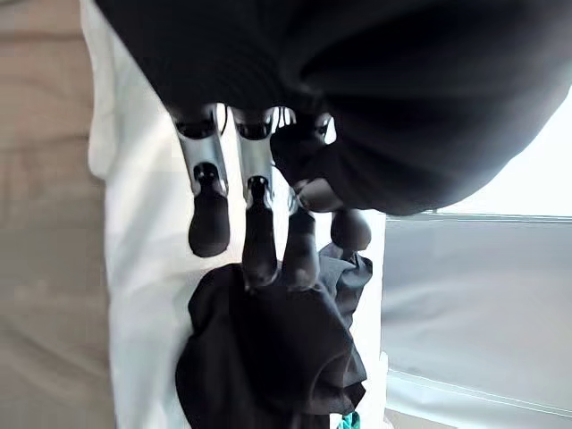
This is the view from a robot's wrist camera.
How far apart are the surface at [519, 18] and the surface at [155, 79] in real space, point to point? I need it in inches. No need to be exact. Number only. 3
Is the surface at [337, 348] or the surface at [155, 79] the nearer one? surface at [155, 79]
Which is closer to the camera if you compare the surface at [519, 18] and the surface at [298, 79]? surface at [519, 18]
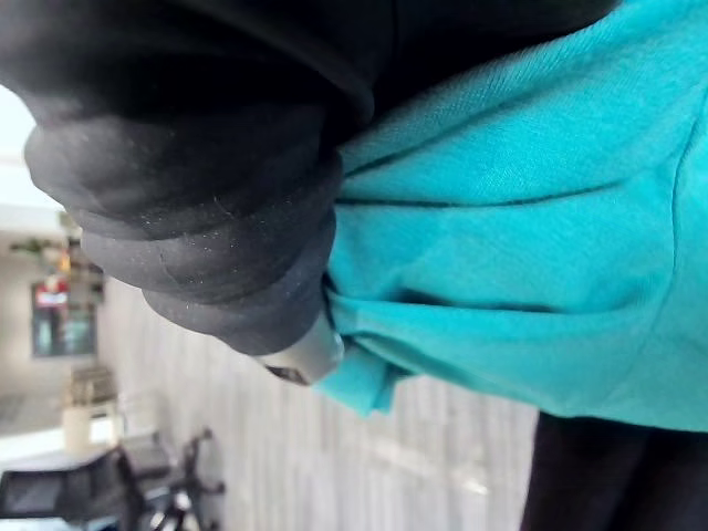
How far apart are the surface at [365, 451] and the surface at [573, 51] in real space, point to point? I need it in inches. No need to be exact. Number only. 43
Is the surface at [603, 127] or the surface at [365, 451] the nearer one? surface at [603, 127]
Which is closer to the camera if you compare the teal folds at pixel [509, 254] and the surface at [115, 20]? surface at [115, 20]
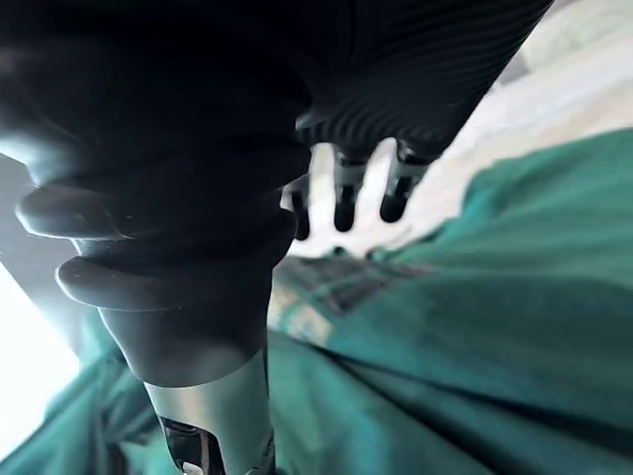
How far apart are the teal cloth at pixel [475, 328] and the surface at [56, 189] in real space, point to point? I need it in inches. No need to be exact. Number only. 6
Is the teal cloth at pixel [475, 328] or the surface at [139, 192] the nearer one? surface at [139, 192]
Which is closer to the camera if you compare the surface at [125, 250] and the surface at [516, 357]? surface at [125, 250]
